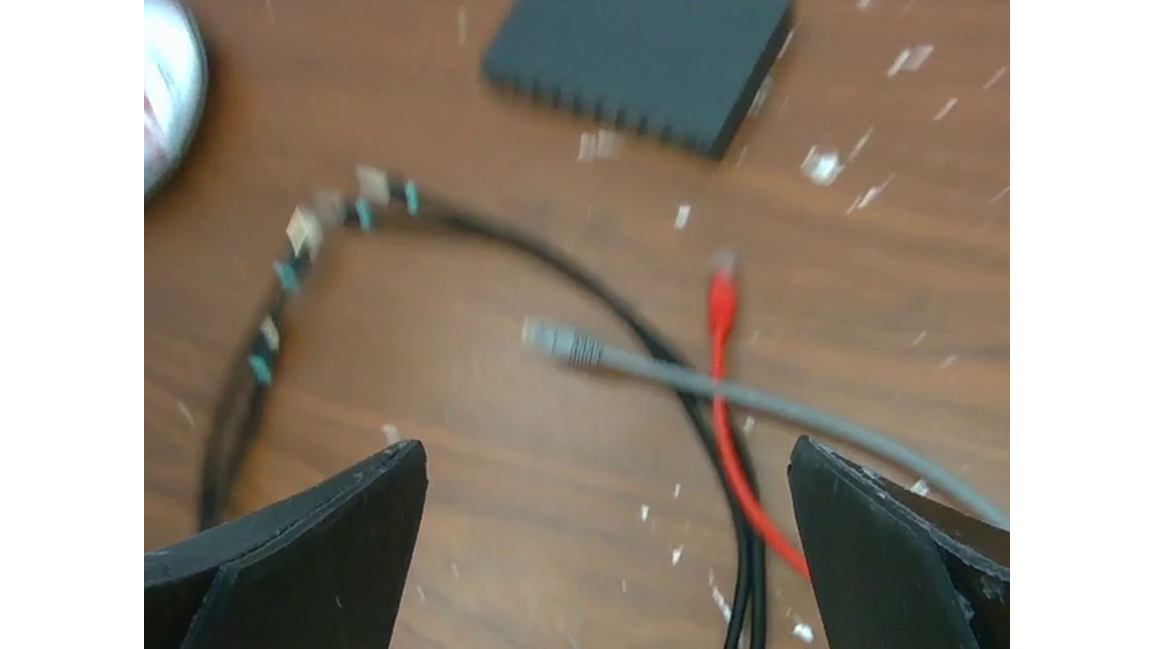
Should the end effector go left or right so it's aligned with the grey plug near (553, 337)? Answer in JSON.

{"result": "left"}

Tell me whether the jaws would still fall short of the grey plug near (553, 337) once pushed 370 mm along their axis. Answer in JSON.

{"result": false}

